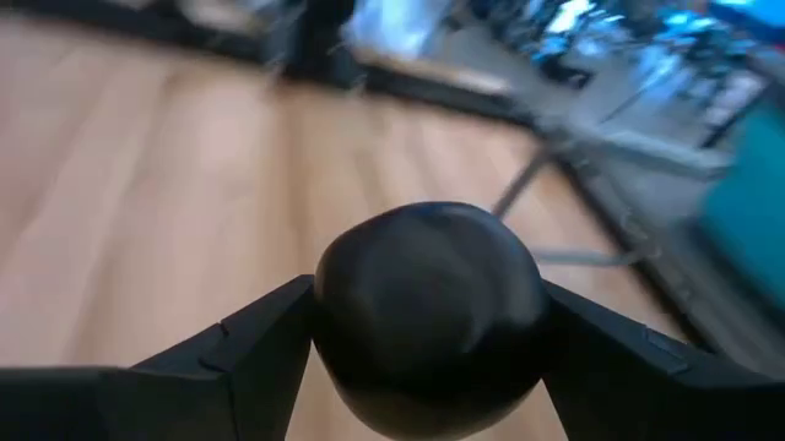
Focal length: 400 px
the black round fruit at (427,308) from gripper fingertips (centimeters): 3
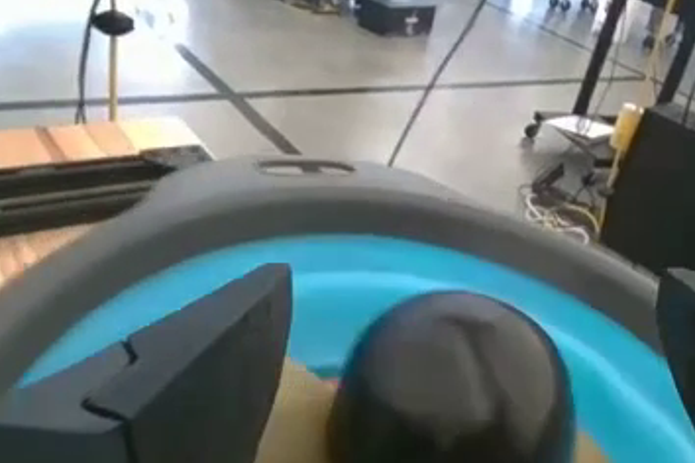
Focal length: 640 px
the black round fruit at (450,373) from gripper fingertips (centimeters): 3
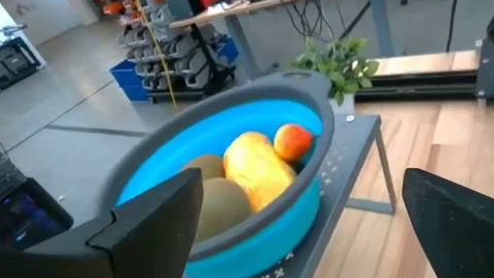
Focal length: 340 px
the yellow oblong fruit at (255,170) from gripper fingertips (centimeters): 16
